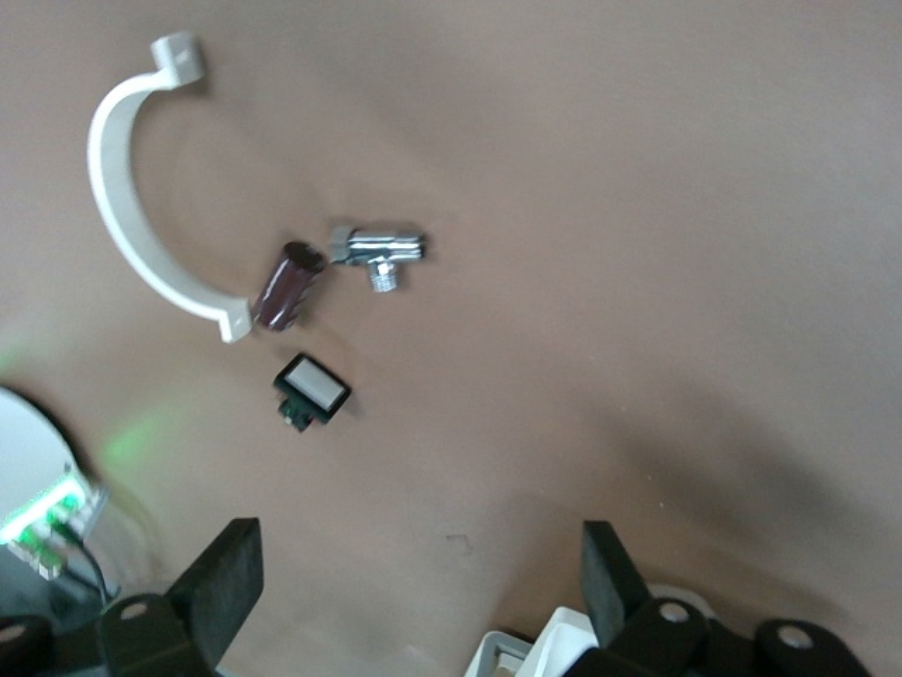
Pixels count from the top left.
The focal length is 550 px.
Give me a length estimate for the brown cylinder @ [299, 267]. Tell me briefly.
64 millimetres, roughly.
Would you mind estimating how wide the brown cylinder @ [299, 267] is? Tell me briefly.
Around 26 millimetres across.
